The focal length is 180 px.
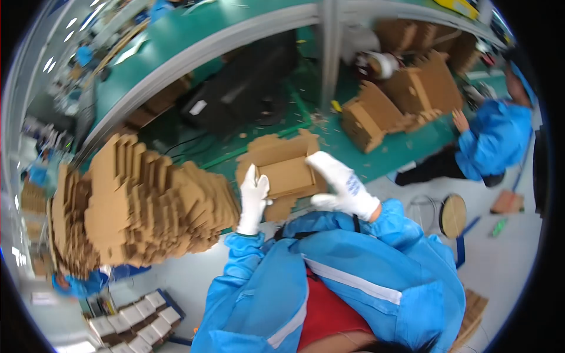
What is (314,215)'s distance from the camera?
19.54 inches

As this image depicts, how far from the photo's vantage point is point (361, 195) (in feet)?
1.10

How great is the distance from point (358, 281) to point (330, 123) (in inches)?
24.25

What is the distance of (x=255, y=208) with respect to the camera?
398 mm

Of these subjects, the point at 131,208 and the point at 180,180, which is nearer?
the point at 131,208

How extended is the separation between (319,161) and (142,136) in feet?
3.76

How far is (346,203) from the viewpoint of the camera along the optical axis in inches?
13.33

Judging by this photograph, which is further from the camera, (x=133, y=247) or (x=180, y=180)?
(x=180, y=180)

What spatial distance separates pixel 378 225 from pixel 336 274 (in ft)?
0.61

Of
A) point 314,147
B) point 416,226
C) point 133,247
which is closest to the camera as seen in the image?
point 133,247

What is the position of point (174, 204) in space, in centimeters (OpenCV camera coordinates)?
(-23.0, 7.8, 38.7)

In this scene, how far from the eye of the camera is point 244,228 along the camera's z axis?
0.39 meters

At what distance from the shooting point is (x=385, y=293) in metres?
0.15

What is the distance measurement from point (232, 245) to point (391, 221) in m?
0.34

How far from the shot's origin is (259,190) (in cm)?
41.0

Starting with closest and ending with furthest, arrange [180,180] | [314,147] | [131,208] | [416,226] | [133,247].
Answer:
[131,208] → [133,247] → [416,226] → [180,180] → [314,147]

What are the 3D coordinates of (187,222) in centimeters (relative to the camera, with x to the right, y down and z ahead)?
(-22.9, 13.8, 44.8)

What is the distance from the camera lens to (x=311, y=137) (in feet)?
2.04

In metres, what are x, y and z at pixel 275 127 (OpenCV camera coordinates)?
(0.019, -0.181, 0.722)

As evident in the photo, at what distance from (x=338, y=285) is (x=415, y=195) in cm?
152.6

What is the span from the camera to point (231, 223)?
1.784 ft

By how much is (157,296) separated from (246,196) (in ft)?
6.00
